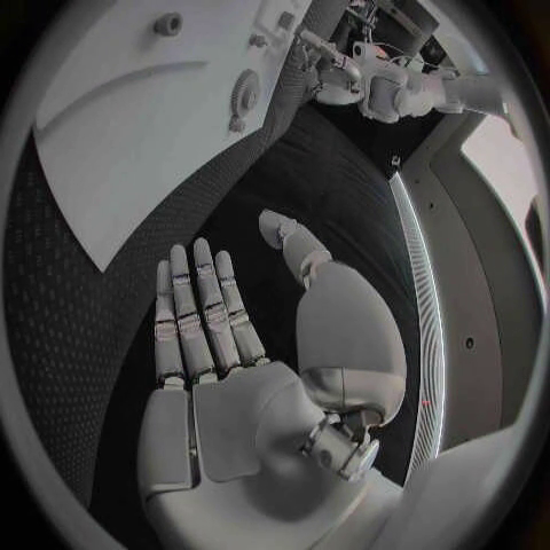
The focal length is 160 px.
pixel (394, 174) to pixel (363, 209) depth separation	0.7 m.
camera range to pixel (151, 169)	0.1 m.
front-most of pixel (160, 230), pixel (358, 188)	Pixel (160, 230).
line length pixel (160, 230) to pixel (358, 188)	1.9 m.
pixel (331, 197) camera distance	1.2 m.
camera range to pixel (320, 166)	1.3 m.
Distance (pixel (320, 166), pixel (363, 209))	0.6 m.
